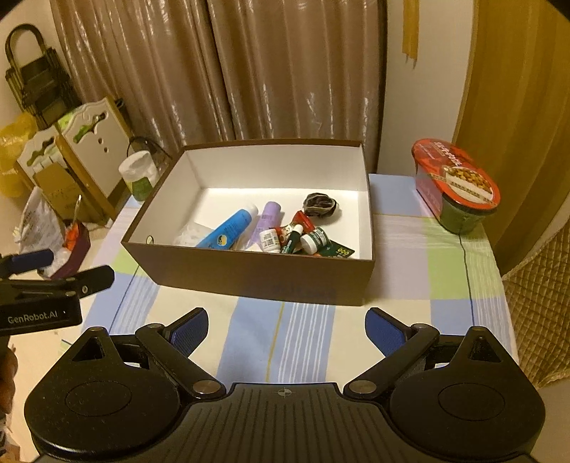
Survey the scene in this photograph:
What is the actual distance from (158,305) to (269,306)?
187mm

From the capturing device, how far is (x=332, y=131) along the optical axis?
1.35 metres

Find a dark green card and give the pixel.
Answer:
(337,251)

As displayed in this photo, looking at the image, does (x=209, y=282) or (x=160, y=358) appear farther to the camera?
(x=209, y=282)

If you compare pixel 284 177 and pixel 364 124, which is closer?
pixel 284 177

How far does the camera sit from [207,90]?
1.19 meters

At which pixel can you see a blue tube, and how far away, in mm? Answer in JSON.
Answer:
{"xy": [228, 228], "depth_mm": 415}

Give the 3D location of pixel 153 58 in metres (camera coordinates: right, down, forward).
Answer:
(-0.698, -0.998, 1.016)

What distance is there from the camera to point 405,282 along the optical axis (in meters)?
0.38

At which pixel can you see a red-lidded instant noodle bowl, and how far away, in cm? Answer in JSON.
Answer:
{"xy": [456, 189], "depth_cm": 35.7}

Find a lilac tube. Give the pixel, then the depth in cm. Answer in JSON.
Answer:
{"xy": [267, 217], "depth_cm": 45.0}

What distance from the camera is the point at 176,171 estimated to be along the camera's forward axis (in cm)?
45.7

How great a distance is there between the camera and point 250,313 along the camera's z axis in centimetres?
37.6

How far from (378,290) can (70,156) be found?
1118 mm

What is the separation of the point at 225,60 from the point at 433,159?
44.74 inches

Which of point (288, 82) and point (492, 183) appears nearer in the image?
point (492, 183)

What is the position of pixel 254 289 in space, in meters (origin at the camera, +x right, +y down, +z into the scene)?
(-0.042, 0.060, 0.366)

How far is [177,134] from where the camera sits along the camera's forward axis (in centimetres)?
140.3

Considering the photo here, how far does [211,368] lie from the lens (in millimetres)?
331

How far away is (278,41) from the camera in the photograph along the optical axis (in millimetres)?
999

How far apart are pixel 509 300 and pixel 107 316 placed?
1077 mm
